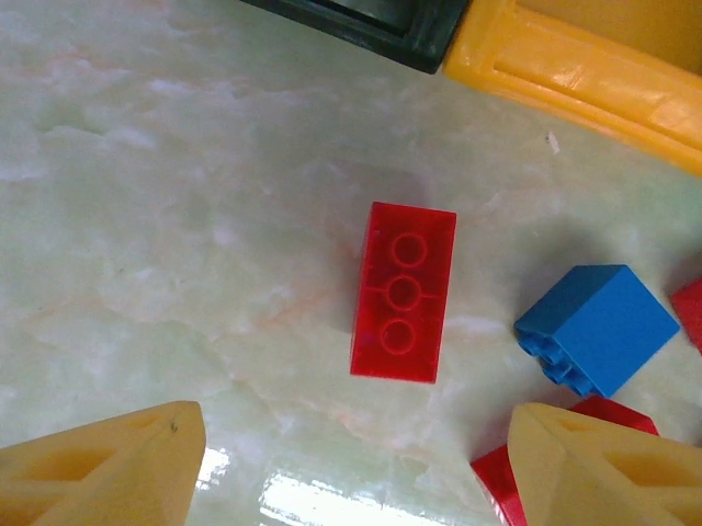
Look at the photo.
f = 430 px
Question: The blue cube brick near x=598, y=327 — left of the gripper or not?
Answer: no

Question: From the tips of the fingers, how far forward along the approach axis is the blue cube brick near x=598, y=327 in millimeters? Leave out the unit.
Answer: 56

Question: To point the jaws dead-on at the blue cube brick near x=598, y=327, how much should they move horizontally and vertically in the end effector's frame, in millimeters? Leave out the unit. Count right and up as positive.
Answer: 87, -23

